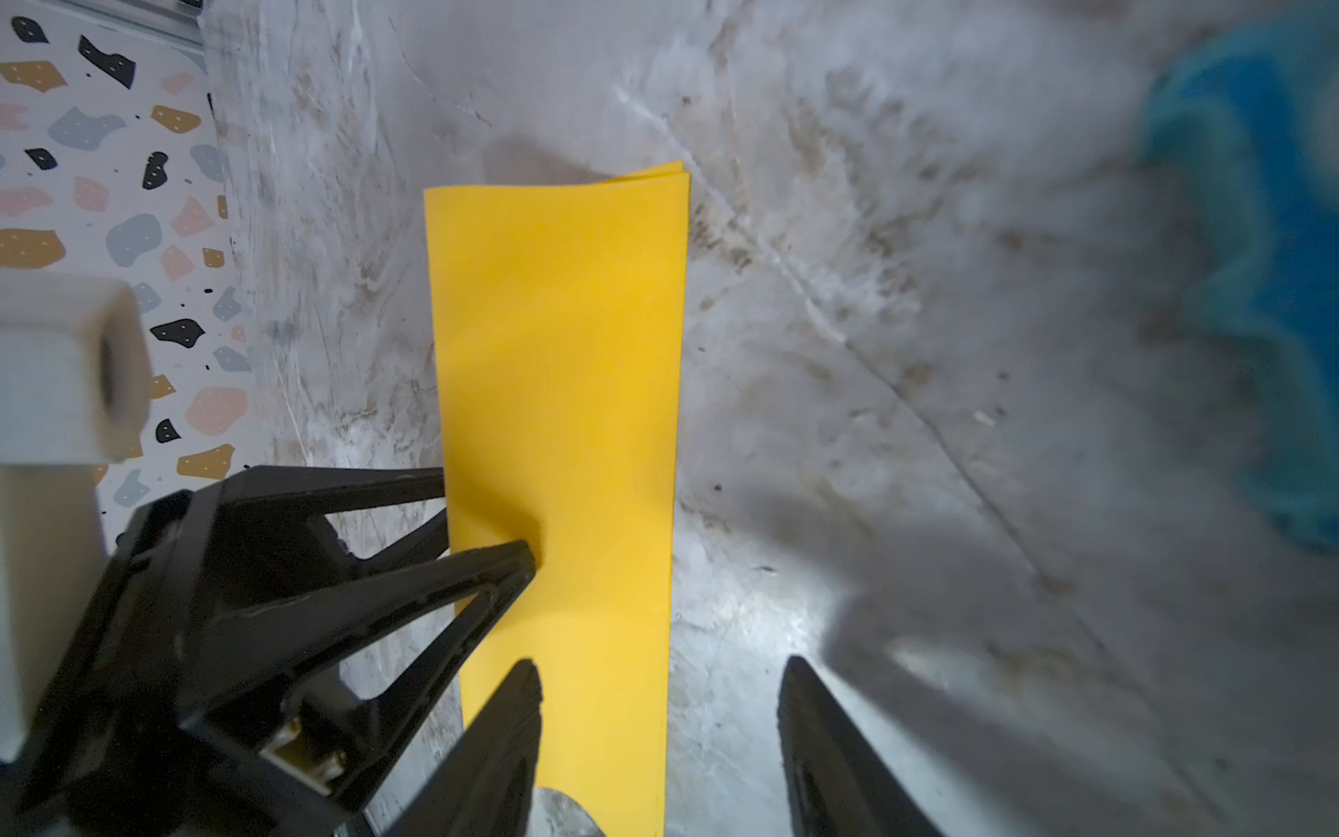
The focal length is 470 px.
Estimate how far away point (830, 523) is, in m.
0.095
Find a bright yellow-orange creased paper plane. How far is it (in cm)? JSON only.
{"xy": [560, 266], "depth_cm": 13.3}
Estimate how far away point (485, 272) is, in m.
0.145
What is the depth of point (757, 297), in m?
0.101
